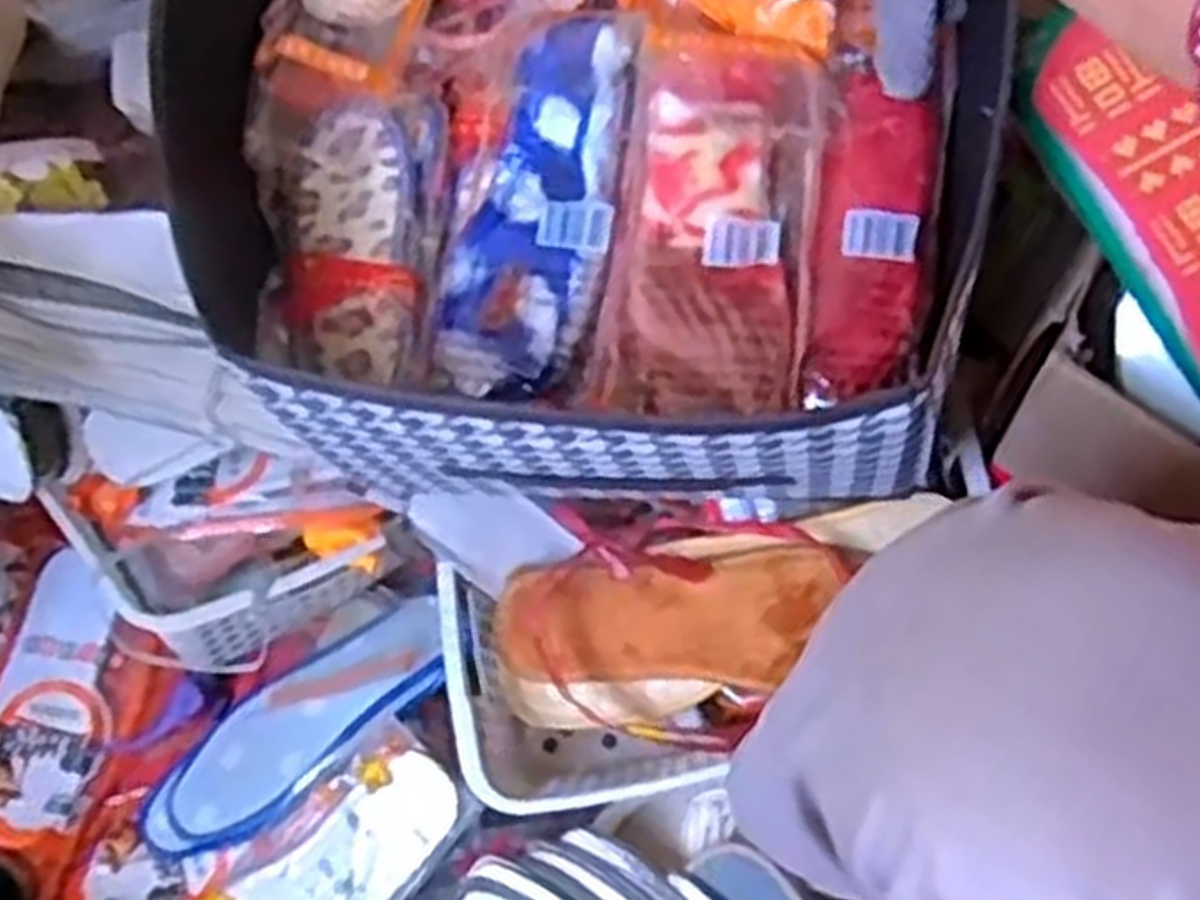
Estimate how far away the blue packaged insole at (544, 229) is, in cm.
60.2
